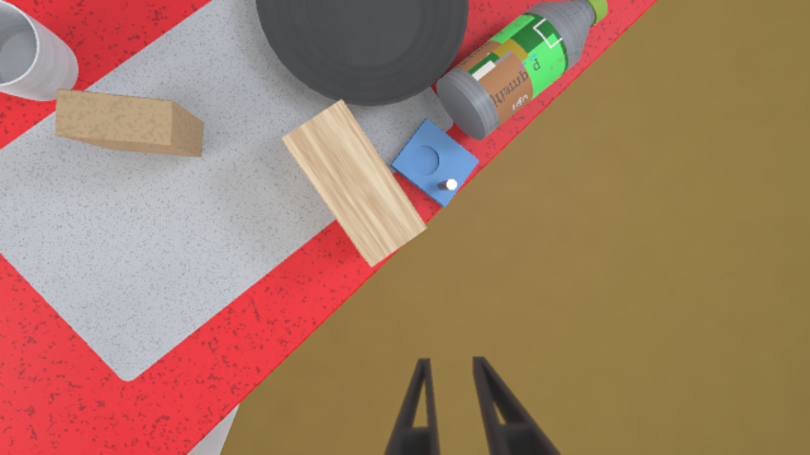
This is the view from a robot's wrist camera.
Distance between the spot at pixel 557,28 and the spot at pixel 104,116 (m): 0.33 m
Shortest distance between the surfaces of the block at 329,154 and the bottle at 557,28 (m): 0.08 m
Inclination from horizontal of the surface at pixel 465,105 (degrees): 89°
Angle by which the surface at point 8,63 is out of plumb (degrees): 90°
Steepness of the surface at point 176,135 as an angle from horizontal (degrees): 89°
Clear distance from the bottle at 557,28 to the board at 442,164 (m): 0.01 m
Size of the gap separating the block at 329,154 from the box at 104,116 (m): 0.07 m
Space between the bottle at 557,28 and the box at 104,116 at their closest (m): 0.19 m
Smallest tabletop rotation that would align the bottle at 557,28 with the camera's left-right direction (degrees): 39°
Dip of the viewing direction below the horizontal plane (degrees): 79°
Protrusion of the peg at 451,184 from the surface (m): 0.03 m
